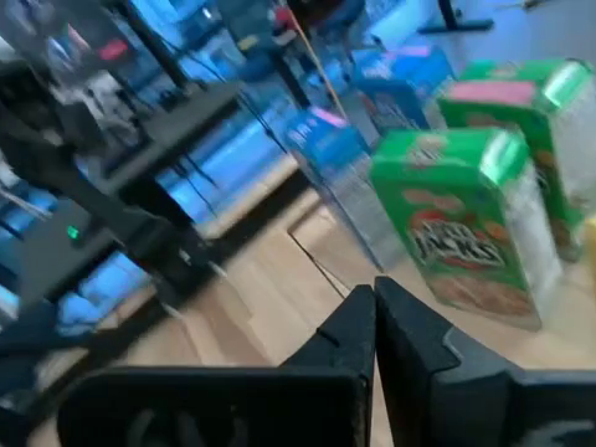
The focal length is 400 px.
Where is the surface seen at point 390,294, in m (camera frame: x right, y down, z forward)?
(0.021, 0.016, 0.089)

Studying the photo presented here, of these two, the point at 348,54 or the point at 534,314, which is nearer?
the point at 534,314

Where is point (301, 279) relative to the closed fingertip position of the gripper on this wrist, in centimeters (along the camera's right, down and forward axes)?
(-1.4, 6.8, 51.3)

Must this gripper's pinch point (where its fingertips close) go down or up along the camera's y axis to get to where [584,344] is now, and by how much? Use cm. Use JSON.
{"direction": "down", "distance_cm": 4.8}

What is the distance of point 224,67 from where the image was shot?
3452 mm

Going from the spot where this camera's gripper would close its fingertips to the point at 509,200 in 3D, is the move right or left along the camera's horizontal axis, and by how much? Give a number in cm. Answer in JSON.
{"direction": "right", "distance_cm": 7.3}

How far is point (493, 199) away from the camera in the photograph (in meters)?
0.17

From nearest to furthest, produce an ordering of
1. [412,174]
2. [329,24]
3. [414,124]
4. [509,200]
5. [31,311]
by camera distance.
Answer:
[509,200] < [412,174] < [414,124] < [31,311] < [329,24]

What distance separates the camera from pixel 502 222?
177 millimetres

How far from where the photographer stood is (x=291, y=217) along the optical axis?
2.502 feet

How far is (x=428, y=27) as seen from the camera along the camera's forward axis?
10.788ft

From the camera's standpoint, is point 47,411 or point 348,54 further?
point 348,54

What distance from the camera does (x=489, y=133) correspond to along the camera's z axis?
174 mm

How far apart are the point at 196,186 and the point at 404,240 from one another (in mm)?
3318

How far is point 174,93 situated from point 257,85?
210.6 centimetres

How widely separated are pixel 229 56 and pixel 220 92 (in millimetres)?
2419

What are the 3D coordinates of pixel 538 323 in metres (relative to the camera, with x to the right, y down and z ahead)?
(0.139, 0.058, 0.220)

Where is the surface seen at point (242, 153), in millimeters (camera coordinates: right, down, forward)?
(-455, -594, 3475)

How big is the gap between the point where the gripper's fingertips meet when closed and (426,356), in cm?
4.6

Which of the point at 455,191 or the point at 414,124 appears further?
the point at 414,124

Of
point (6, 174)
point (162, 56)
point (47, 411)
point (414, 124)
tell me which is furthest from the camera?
point (162, 56)

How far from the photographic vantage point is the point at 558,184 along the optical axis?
0.20m

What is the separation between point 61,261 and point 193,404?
1210 mm

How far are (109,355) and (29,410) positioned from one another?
0.526ft

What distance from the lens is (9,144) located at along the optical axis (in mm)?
429

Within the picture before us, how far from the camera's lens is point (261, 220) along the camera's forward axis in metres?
0.79

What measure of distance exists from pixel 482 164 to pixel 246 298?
1.777ft
